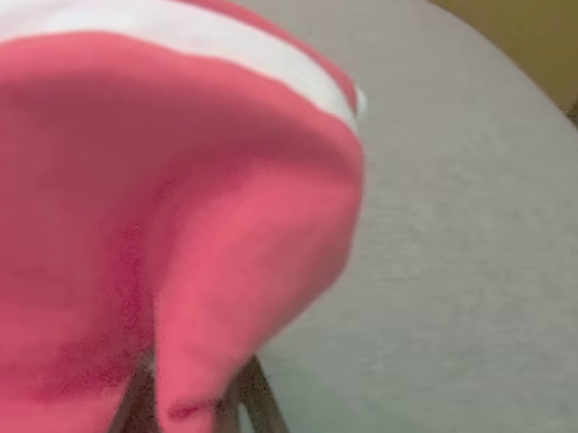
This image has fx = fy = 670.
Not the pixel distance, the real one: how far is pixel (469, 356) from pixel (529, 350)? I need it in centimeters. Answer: 2.3 cm.
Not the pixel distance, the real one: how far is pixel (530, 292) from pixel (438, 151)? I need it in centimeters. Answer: 7.7 cm.
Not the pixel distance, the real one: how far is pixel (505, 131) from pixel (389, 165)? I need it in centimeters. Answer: 8.0 cm.
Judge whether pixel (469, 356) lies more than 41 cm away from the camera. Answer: Nope.
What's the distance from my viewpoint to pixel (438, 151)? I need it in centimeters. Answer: 29.4 cm.
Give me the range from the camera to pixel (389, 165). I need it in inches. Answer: 10.8 in.
